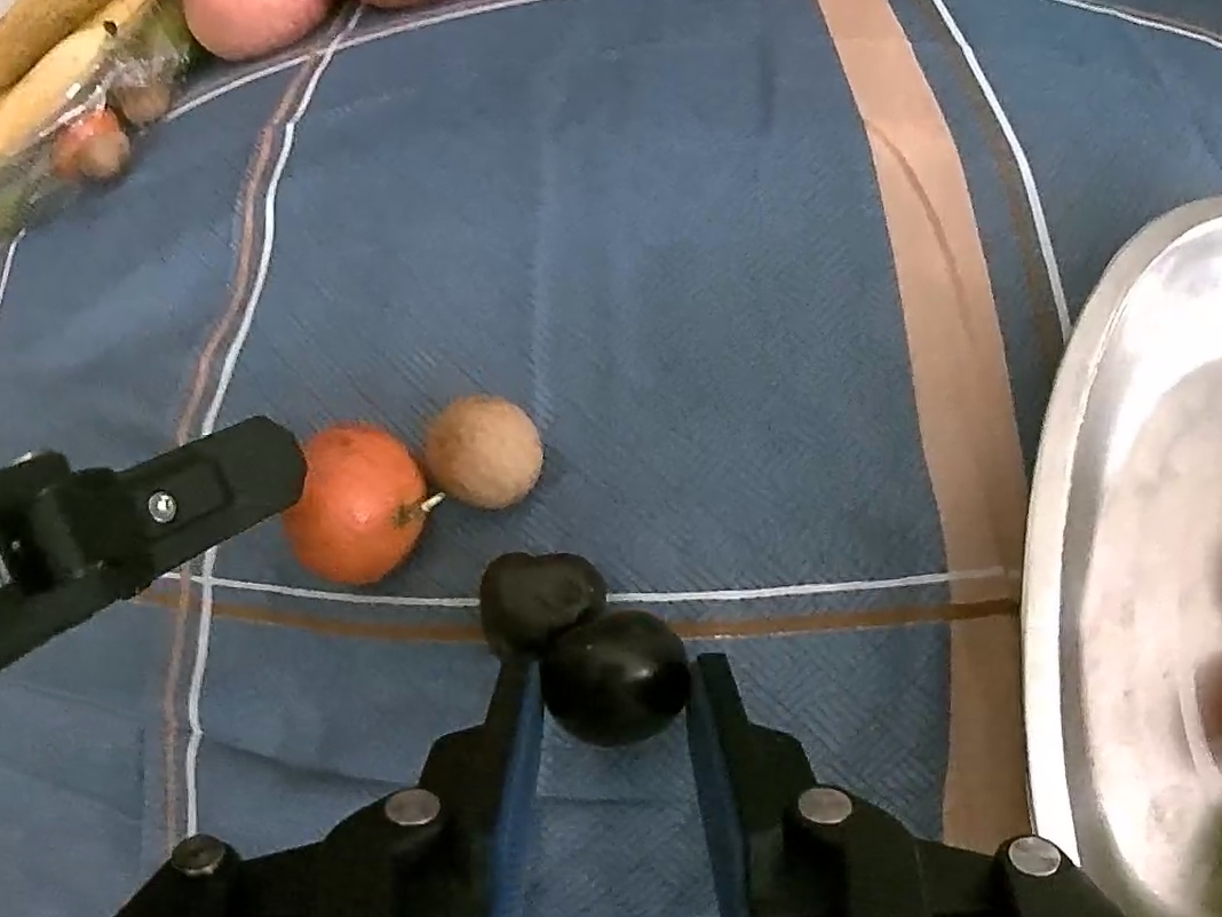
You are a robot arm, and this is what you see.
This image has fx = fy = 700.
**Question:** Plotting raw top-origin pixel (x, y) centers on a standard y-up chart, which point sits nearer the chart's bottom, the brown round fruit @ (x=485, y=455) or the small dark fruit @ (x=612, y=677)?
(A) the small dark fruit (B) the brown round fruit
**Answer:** (B)

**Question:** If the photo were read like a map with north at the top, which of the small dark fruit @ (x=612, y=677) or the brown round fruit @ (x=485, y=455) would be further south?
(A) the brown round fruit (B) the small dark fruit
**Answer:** (B)

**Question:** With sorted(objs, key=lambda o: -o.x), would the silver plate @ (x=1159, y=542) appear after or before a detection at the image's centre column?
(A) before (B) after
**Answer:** (A)

